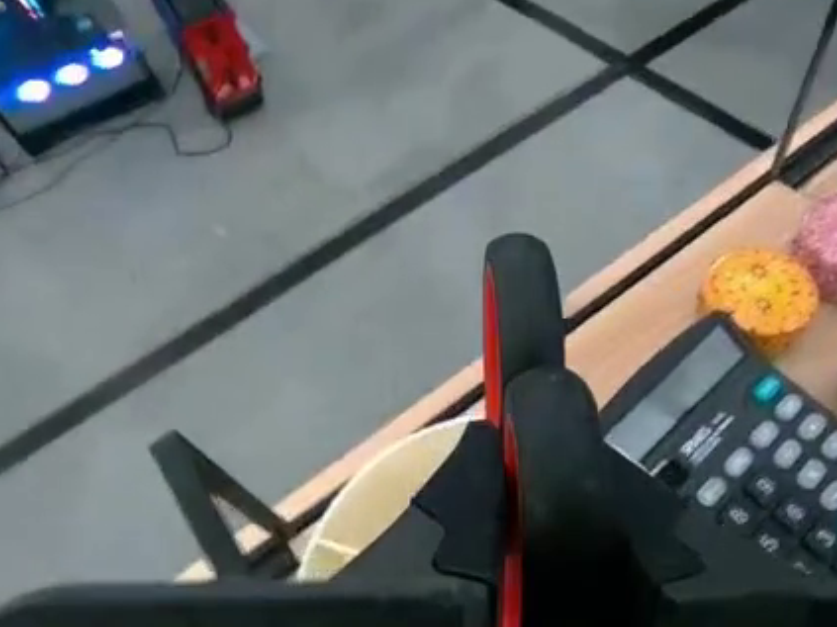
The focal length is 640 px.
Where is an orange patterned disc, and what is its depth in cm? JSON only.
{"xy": [758, 285], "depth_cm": 38.8}
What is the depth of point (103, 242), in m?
1.978
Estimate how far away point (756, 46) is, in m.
2.134
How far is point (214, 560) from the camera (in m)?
0.252
